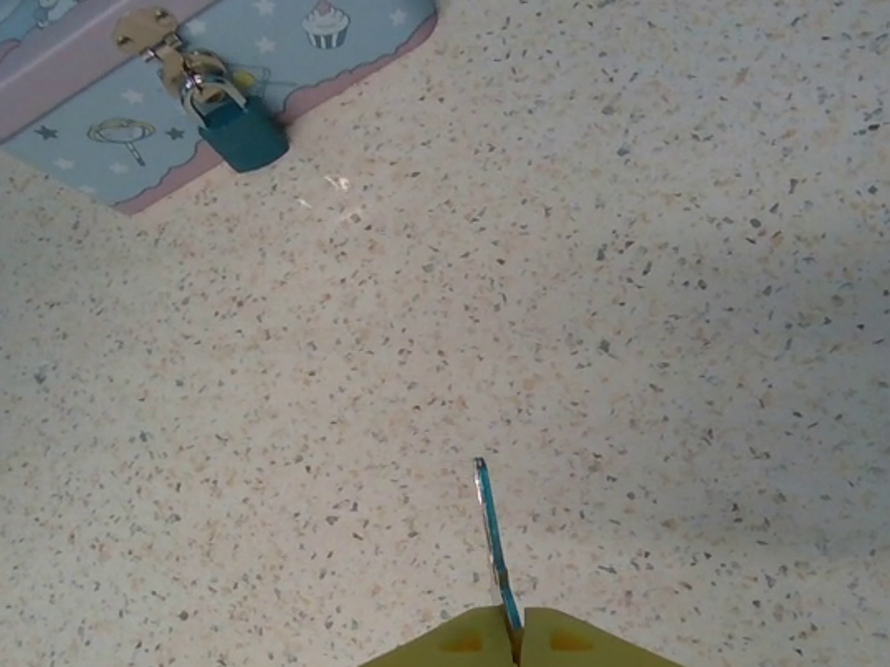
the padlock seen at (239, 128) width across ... 2.4cm.
